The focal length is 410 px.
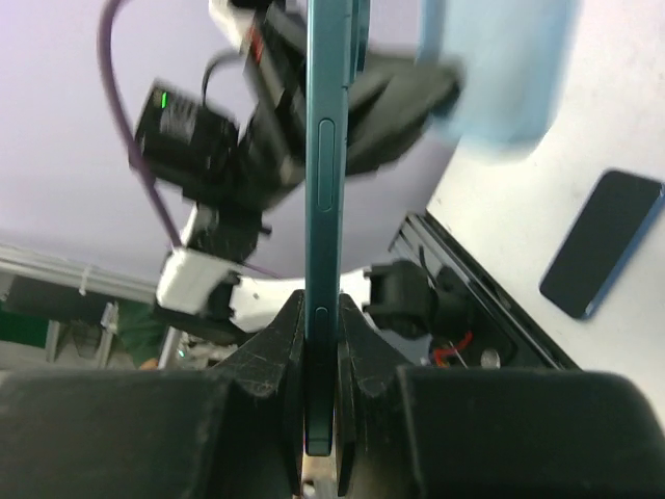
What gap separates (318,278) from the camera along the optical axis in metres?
0.10

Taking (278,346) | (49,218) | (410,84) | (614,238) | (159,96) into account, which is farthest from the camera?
(49,218)

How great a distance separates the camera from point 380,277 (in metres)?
0.51

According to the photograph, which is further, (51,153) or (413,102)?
(51,153)

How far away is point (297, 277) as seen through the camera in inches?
32.94

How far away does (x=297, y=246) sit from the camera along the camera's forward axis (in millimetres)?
806

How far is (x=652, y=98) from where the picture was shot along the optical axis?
390 millimetres

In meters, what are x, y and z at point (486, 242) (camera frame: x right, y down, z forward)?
(0.215, -0.007, 0.561)

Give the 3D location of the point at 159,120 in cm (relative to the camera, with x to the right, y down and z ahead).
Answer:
(-11.0, -8.3, 26.3)

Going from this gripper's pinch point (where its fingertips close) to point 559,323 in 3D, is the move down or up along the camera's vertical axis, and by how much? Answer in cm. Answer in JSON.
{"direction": "down", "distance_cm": 5.9}

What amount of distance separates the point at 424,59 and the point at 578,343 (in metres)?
0.34

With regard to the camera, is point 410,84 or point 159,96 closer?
point 410,84

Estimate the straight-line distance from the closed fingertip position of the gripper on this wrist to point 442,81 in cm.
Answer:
10.6

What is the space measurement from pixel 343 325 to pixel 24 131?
0.72 metres

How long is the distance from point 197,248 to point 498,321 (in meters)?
0.36

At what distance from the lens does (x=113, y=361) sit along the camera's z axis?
2877 millimetres

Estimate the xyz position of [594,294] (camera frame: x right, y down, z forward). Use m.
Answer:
(0.251, 0.044, 0.384)

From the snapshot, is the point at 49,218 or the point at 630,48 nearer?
the point at 630,48

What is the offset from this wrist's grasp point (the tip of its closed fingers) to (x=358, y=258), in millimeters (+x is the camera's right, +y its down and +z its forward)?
(62, 2, 695)

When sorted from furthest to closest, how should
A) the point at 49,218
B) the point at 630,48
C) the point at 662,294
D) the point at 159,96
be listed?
the point at 49,218 → the point at 630,48 → the point at 662,294 → the point at 159,96

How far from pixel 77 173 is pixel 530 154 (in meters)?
0.68

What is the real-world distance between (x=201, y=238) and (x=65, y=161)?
1.444ft

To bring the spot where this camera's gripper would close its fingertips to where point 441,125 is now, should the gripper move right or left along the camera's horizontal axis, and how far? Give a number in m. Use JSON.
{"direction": "right", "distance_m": 0.054}

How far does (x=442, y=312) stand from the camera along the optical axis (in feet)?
1.70

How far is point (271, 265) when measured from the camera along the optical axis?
81.6 cm

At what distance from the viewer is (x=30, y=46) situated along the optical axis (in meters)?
0.57
